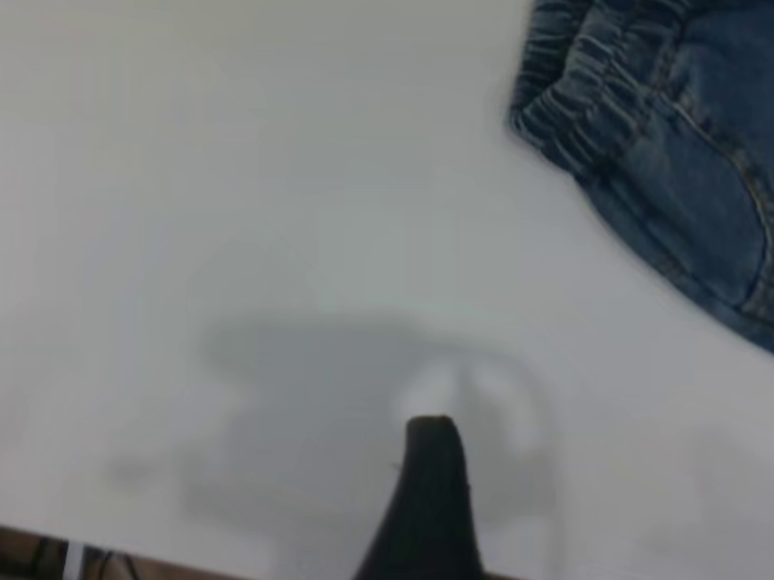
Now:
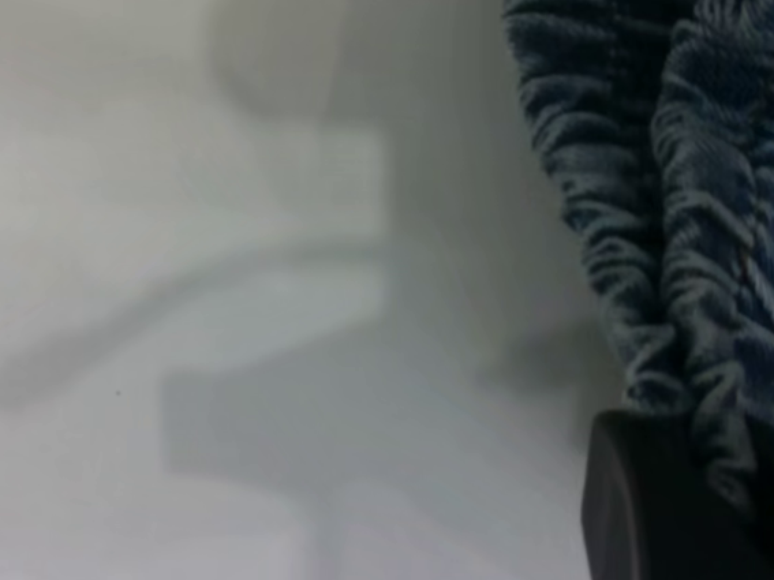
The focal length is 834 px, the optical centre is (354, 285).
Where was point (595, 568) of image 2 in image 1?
on the gripper
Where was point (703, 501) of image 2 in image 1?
on the gripper
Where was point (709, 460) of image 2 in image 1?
on the gripper
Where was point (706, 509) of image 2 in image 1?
on the gripper
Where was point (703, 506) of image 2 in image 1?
on the gripper
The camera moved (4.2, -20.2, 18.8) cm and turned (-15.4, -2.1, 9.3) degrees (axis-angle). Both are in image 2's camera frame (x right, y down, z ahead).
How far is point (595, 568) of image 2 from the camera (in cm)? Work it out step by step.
Same point in image 1: it moves with the camera, so can't triangulate
Depth by eye ≈ 12.1 cm
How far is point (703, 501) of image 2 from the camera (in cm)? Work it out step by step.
Same point in image 1: it moves with the camera, so can't triangulate
Depth by eye ≈ 10.0 cm
